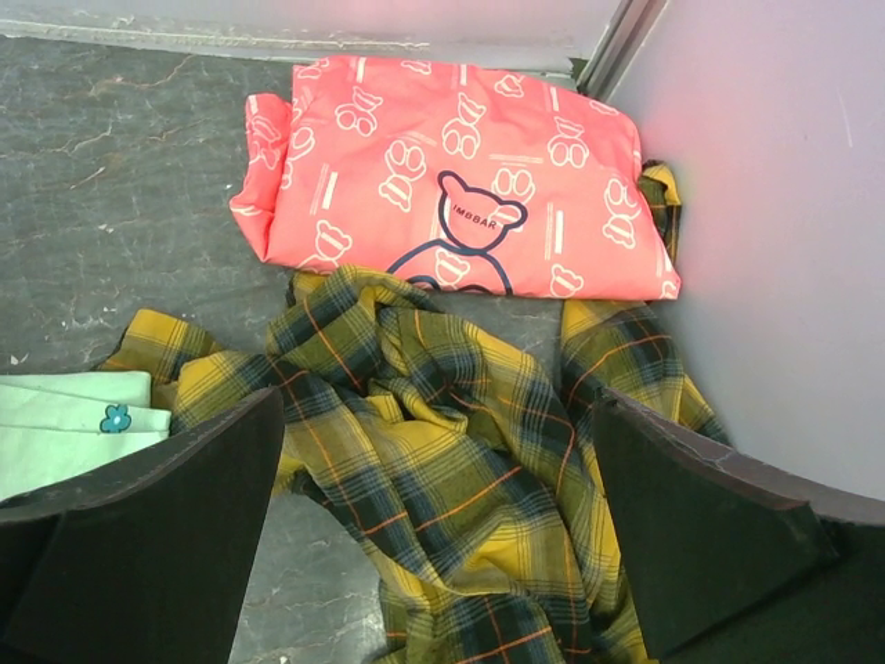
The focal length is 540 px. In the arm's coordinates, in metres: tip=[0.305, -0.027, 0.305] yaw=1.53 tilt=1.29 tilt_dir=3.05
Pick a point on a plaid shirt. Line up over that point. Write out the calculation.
Plaid shirt: at (432, 435)
Spot straight below the gripper: (384, 489)
Error right in the image ≈ 0.034 m
Error up in the image ≈ 0.040 m
Image right, in the arm's axes = (cos(yaw), sin(yaw)) = (cos(1.53), sin(1.53)) = (0.041, 0.999)
Image up, in the arm's axes = (-sin(yaw), cos(yaw)) = (-0.999, 0.041)
Move = error right × image right + error up × image up = 0.034 × (0.041, 0.999) + 0.040 × (-0.999, 0.041) = (-0.039, 0.036) m
Goal = tip + move = (0.305, -0.027) + (-0.039, 0.036) = (0.266, 0.009) m
Length of the move = √((-0.039)² + 0.036²) = 0.053 m
Lined up to begin with (within 0.02 m)? 0.053 ≥ 0.02, so no
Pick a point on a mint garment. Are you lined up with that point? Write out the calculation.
Mint garment: at (69, 425)
Spot straight below the gripper: (384, 489)
Error right in the image ≈ -0.225 m
Error up in the image ≈ 0.048 m
Image right, in the arm's axes = (cos(yaw), sin(yaw)) = (cos(1.53), sin(1.53)) = (0.041, 0.999)
Image up, in the arm's axes = (-sin(yaw), cos(yaw)) = (-0.999, 0.041)
Move = error right × image right + error up × image up = -0.225 × (0.041, 0.999) + 0.048 × (-0.999, 0.041) = (-0.057, -0.223) m
Goal = tip + move = (0.305, -0.027) + (-0.057, -0.223) = (0.248, -0.250) m
Length of the move = √((-0.057)² + (-0.223)²) = 0.230 m
Lined up (within 0.02 m)? 0.230 ≥ 0.02, so no
